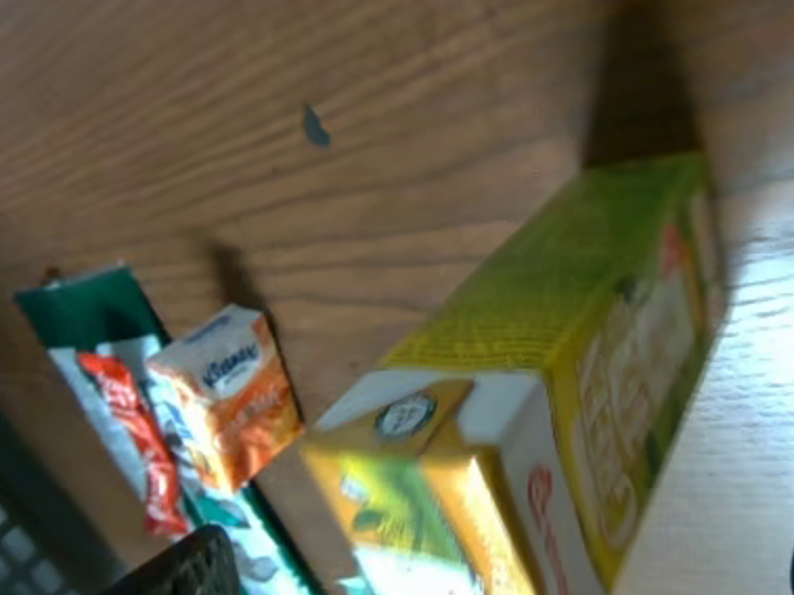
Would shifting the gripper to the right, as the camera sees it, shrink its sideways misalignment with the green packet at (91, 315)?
no
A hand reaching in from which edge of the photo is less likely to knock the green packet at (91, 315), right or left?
right
